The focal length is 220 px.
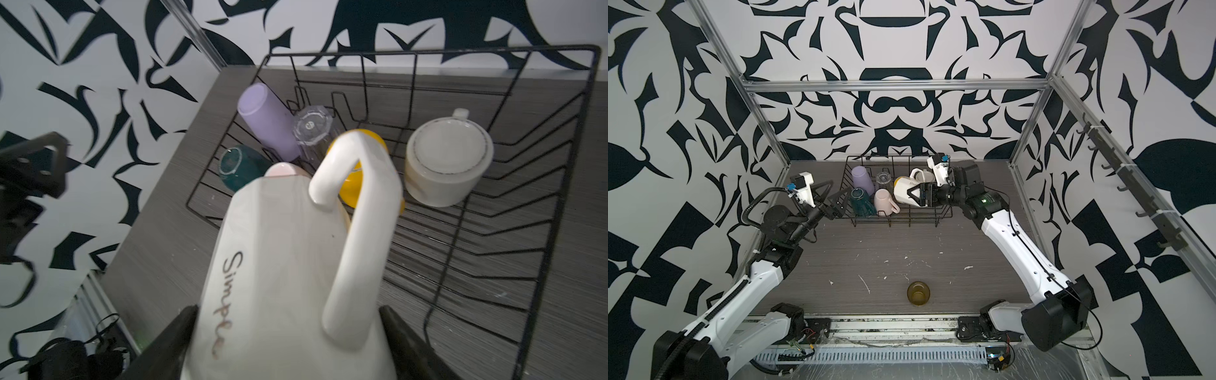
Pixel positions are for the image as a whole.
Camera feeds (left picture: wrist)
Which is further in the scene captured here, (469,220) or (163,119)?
(163,119)

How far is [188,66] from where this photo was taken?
0.686 meters

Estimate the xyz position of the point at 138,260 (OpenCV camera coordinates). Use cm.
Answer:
(-43.4, 17.2, 54.4)

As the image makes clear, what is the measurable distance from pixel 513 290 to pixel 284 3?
605 mm

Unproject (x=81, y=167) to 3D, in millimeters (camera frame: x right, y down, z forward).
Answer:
(-580, -56, 530)

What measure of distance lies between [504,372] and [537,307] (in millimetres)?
134

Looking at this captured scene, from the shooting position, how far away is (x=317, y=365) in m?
0.061

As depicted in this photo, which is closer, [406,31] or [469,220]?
[469,220]

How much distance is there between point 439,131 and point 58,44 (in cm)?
75.5

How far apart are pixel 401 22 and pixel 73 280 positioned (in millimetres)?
998

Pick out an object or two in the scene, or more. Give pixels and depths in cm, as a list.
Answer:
- cream mug [448,163]: 25.9 cm

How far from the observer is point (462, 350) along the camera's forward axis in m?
0.281

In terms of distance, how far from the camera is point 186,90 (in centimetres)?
70.1

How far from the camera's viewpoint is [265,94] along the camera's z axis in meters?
0.343

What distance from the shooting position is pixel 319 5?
449mm

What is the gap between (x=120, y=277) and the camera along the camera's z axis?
546 mm

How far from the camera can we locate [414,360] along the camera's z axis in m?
0.075

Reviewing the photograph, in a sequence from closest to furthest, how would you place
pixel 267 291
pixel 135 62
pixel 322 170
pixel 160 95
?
pixel 267 291 → pixel 322 170 → pixel 135 62 → pixel 160 95
